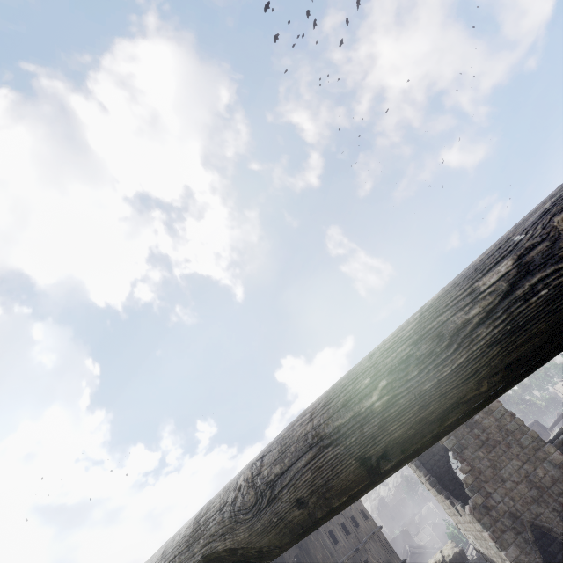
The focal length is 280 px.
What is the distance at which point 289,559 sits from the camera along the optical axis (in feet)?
69.3

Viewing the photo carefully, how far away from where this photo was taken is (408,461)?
125 cm

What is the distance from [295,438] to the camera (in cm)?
143

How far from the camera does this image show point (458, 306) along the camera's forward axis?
113cm

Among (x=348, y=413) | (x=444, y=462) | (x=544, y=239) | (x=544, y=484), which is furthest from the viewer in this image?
(x=444, y=462)

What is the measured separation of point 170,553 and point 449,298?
221 centimetres

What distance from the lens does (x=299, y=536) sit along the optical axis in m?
1.39

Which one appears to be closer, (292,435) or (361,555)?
(292,435)

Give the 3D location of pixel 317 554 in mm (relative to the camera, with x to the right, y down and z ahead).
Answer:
(2739, 20998, 21641)

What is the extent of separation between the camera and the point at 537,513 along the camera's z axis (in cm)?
1417

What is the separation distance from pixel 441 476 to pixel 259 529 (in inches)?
1005

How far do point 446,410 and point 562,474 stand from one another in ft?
71.9

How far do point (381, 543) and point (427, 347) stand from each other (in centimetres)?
3512

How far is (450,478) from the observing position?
65.8 feet

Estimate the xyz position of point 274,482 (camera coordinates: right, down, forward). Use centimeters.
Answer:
(-4, 101, 142)

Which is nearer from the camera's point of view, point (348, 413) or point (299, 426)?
point (348, 413)

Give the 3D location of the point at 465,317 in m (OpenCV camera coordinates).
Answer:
(0.72, 0.14, 1.10)

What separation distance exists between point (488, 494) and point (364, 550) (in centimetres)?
1474

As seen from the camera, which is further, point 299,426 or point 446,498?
point 446,498

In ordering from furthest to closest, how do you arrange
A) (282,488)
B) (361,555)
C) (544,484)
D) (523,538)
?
(361,555) > (544,484) > (523,538) > (282,488)

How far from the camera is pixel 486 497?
1500cm

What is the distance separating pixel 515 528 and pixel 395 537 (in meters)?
78.3

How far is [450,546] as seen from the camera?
2669 cm
